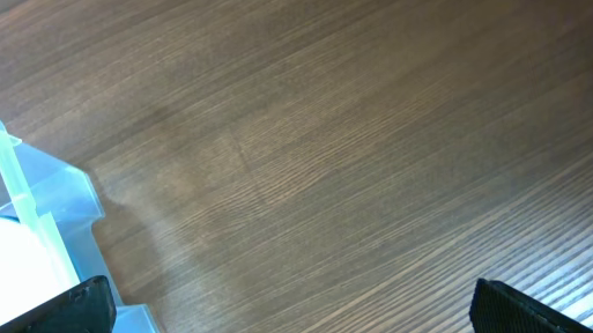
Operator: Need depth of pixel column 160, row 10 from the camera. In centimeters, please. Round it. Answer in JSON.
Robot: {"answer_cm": 45}
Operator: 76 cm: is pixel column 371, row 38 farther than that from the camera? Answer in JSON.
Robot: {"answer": false}
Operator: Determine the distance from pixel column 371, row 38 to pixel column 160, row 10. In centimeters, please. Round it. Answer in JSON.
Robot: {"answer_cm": 25}
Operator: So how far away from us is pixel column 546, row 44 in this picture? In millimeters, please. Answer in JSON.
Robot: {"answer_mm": 402}
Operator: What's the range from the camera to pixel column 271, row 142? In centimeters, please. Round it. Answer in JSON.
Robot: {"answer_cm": 41}
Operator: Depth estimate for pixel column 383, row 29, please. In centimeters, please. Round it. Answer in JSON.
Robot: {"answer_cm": 42}
